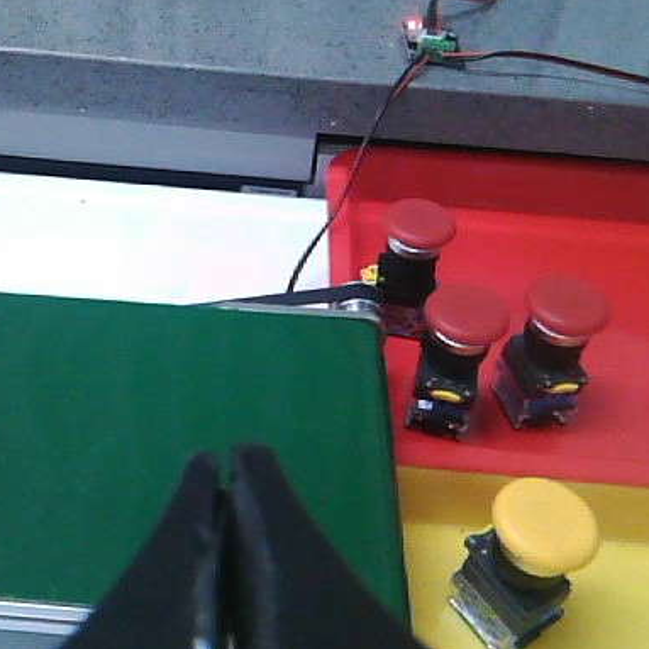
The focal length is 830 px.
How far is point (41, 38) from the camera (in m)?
0.522
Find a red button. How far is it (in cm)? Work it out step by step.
Location: (465, 314)
Edge pixels: (427, 301), (507, 328)
Size in pixels = sqrt((507 - 427)^2 + (328 - 301)^2) = 84 px
Physical size ≈ 3.7 cm
Depth = focal length * physical size / size in pixels = 830 * 3.7 / 84 = 36.6 cm
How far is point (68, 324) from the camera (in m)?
0.378
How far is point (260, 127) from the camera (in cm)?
53.1
